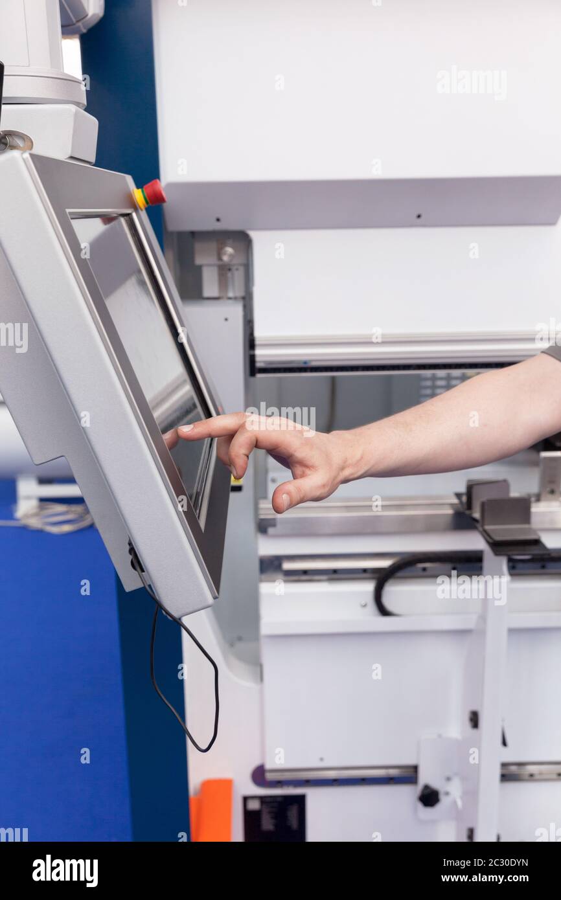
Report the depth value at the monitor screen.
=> 115.1cm
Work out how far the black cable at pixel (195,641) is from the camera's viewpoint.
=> 105.7cm
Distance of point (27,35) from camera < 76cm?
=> Nope
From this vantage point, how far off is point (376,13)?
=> 157.2cm
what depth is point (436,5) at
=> 157.4cm
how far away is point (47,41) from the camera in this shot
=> 111.7cm
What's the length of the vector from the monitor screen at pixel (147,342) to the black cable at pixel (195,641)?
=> 34.3cm
